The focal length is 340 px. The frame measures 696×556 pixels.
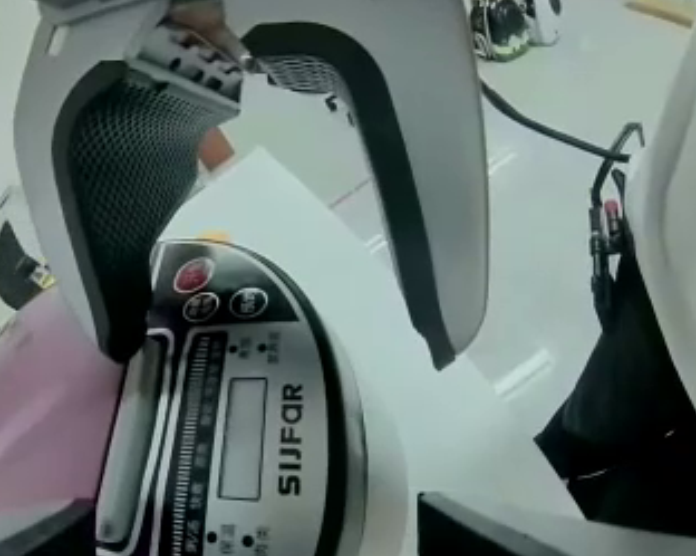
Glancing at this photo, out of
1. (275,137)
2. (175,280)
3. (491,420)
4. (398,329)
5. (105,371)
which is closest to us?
(105,371)

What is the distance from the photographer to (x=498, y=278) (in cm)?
143.9

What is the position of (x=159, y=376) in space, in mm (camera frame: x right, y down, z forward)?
(-68, 35, 105)

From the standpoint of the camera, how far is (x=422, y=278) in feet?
0.33

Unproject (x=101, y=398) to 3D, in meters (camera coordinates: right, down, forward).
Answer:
(-0.091, 0.044, 0.097)

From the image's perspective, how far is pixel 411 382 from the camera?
0.983 ft

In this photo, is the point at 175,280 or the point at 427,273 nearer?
the point at 427,273

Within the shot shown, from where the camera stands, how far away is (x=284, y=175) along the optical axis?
594mm

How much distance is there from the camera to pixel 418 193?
3.61 inches

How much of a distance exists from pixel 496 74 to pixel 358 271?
7.263ft

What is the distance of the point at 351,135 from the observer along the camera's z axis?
209.0 centimetres

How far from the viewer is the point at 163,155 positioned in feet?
0.41

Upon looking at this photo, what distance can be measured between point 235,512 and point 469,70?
5.31 inches

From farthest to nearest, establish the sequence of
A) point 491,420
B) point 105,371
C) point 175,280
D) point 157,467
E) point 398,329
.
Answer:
point 398,329, point 491,420, point 175,280, point 105,371, point 157,467

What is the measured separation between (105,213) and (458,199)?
0.12 metres

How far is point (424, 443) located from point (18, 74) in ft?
9.50

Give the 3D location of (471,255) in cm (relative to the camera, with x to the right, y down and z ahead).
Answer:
(3.4, -0.7, 9.6)

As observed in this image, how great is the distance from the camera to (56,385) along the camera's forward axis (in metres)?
0.10

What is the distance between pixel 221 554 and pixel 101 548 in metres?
0.04

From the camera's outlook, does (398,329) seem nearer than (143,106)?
No

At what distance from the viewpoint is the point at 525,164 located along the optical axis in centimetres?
173.6

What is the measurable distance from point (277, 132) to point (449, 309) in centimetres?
264.2

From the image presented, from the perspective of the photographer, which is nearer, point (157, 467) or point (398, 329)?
point (157, 467)
